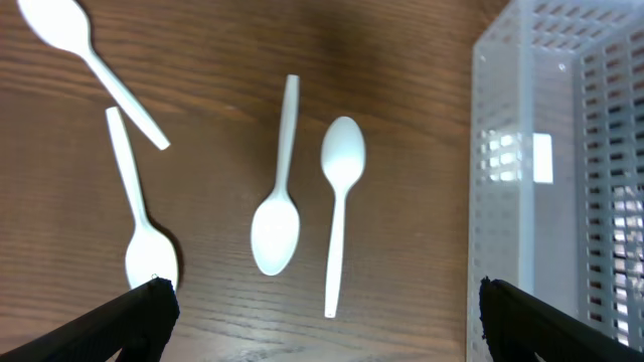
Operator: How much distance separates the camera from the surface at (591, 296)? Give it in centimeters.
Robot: approx. 28.5 centimeters
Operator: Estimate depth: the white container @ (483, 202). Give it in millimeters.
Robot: approx. 268 millimeters
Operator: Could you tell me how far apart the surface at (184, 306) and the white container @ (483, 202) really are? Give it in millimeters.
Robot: approx. 258 millimeters
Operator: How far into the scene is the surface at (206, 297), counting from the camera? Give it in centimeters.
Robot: approx. 26.5 centimeters
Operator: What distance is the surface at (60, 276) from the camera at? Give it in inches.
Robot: approx. 10.1 inches
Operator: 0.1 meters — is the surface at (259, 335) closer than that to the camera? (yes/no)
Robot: no
